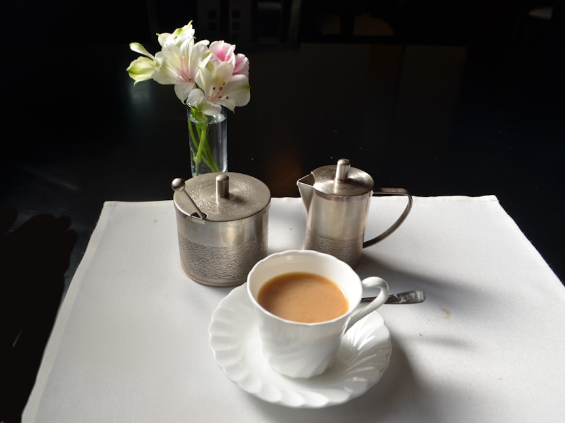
Compare the point at column 213, row 243 with the white ceramic teacup: which one is closer to the camera?
A: the white ceramic teacup
B: the point at column 213, row 243
A
Compare the teaspoon near column 401, row 297 with the white saucer: which one is closer to the camera?
A: the white saucer
B: the teaspoon
A
Compare the sugar bowl lid near column 220, row 197 with the glass vase: which one is closer to the camera?
A: the glass vase
B: the sugar bowl lid
B
Compare the point at column 502, row 223 with the point at column 14, row 340: which one is closer to the camera?
A: the point at column 502, row 223
B: the point at column 14, row 340
B
Taking depth into account, what's the distance between the glass vase near column 207, row 141 and the white ceramic teacup near column 308, row 337?
A: 18 centimetres
B: 27 centimetres
C: 42 centimetres
B
So how far away from us is the silver sugar bowl in this picture?
A: 34 centimetres
B: 56 centimetres
C: 20 centimetres
D: 93 centimetres
B
What's the distance to the point at column 435, row 316 from the camera position?
A: 58 centimetres
B: 33 centimetres
A
How far do you reckon the teaspoon near column 401, row 297 is from the white saucer near column 285, row 389?
A: 29 centimetres
B: 15 centimetres
C: 54 centimetres
B
